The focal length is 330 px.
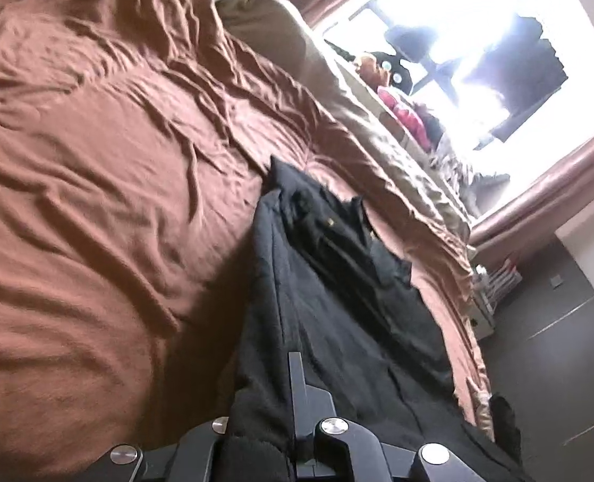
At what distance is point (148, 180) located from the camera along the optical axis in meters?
0.330

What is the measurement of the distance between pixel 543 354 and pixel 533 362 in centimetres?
7.6

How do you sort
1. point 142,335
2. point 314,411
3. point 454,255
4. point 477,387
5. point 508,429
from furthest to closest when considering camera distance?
point 454,255 → point 477,387 → point 508,429 → point 142,335 → point 314,411

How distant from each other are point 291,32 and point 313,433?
3.796 ft

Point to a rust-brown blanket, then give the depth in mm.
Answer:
[50,183], 219 mm

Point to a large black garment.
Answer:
(342,311)

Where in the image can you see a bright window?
(475, 29)

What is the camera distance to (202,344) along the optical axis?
0.259 metres

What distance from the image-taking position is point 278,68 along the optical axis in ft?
2.875

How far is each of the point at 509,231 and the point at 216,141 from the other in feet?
6.125

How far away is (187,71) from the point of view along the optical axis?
0.590m

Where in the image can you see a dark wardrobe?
(592, 348)

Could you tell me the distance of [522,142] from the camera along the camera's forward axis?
2103mm

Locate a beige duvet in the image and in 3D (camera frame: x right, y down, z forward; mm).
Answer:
(358, 104), at (246, -538, 1197)

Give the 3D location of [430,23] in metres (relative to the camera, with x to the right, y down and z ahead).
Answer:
(0.838, -1.362, 1.583)

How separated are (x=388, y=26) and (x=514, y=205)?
1.536 m

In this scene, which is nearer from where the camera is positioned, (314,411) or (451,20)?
(314,411)

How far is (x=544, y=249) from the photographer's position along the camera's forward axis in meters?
1.820

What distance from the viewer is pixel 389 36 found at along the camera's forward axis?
5.531 ft

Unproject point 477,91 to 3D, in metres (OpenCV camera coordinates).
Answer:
(1.170, -0.989, 1.733)

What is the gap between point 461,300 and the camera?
1013mm

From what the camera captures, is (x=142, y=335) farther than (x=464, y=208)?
No
